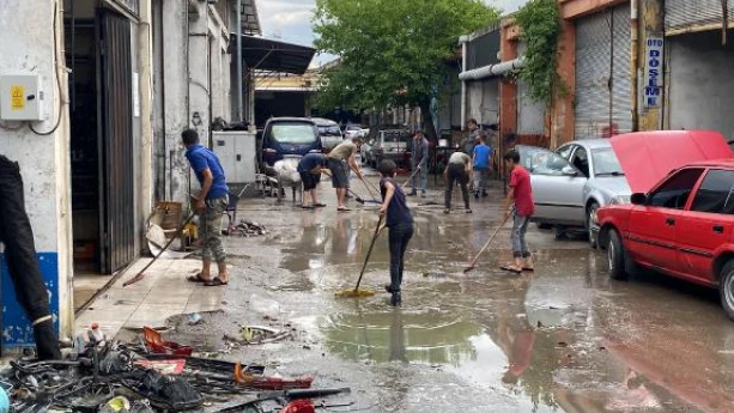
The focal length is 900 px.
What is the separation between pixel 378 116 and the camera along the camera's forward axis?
47.9m

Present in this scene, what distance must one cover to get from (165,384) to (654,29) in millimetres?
14295

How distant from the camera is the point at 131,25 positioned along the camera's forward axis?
11673mm

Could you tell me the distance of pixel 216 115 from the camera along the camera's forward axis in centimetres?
2688

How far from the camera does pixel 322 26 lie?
35043mm

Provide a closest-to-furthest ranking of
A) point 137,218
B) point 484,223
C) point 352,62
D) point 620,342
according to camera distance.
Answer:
point 620,342
point 137,218
point 484,223
point 352,62

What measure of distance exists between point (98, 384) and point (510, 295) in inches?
222

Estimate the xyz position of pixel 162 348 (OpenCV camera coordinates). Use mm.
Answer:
(-1715, 1194, 7531)

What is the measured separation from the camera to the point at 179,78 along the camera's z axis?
16155 millimetres

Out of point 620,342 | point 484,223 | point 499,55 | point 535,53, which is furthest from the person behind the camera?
point 499,55

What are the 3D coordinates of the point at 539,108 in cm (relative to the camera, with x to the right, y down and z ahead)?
(500, -285, 2619)

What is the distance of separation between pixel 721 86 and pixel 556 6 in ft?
21.5

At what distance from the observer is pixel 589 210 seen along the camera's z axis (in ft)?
47.1

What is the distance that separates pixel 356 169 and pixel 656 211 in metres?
9.01

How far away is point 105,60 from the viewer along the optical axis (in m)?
10.5

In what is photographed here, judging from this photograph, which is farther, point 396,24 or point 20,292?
point 396,24

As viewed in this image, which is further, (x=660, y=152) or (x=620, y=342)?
(x=660, y=152)

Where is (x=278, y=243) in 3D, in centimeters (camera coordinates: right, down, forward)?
(-145, 61, 1478)

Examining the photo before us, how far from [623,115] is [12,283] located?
15547mm

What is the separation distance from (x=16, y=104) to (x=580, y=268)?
8.08 metres

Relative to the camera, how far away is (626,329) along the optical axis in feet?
29.3

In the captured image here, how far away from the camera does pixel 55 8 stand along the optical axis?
287 inches

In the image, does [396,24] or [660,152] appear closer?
[660,152]
